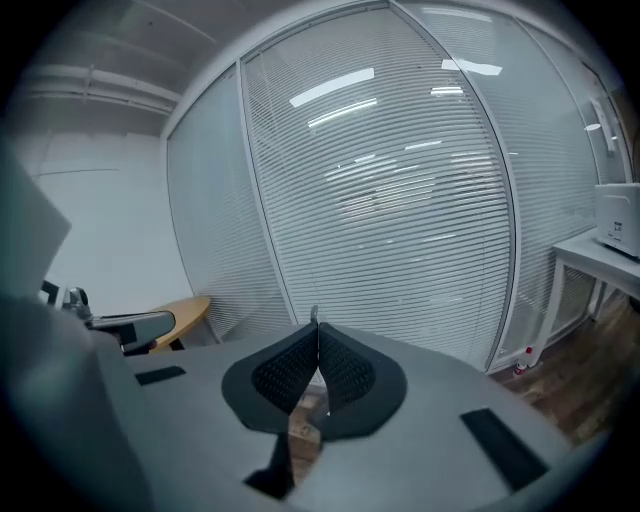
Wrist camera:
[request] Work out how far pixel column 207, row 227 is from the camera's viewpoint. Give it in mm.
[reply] about 721mm
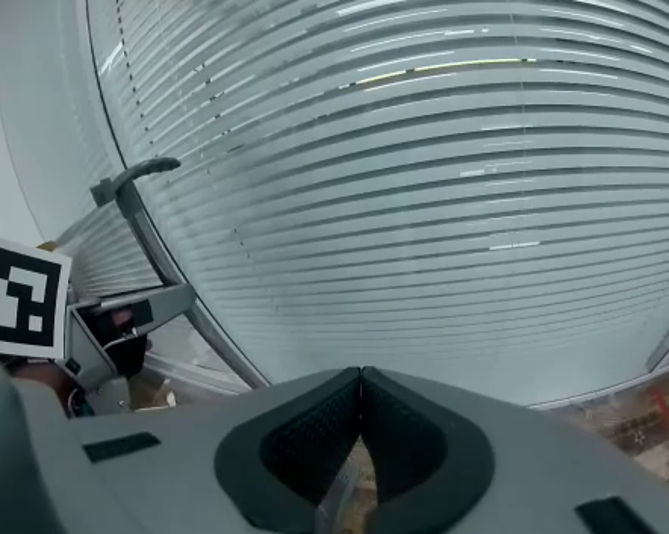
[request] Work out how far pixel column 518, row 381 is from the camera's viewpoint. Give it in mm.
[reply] about 384mm
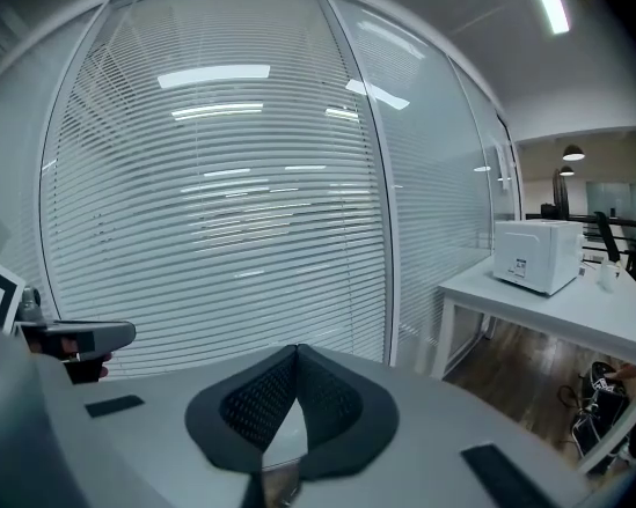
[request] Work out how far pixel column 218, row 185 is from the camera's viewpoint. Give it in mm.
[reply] about 323mm
